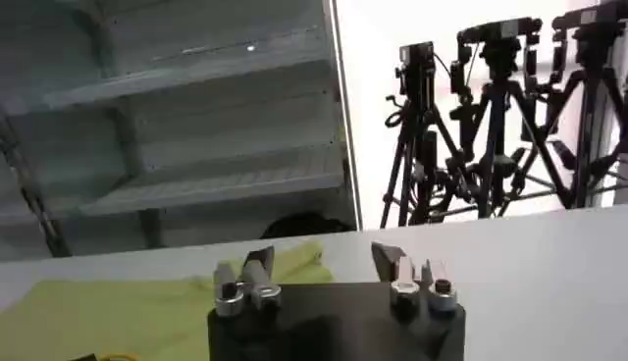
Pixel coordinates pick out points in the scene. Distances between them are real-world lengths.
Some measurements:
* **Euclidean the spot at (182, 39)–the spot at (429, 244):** 1.248m.
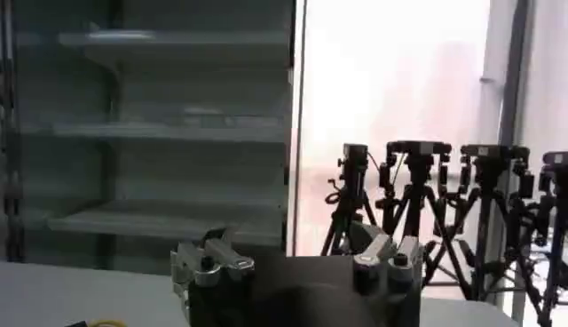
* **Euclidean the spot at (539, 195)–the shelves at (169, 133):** 1.619m.
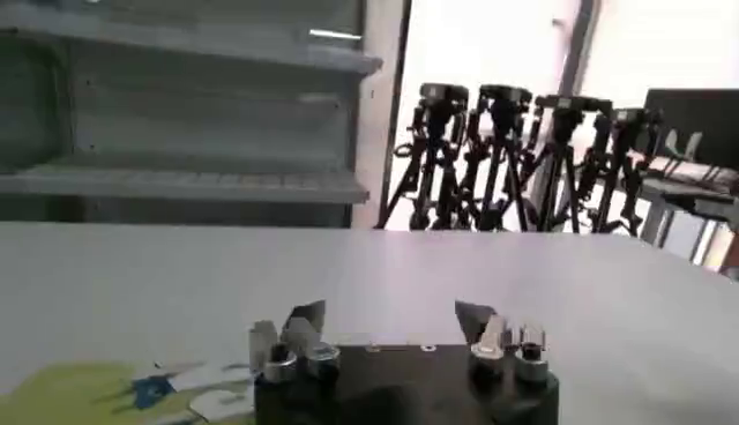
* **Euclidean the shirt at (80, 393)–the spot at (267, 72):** 1.200m.
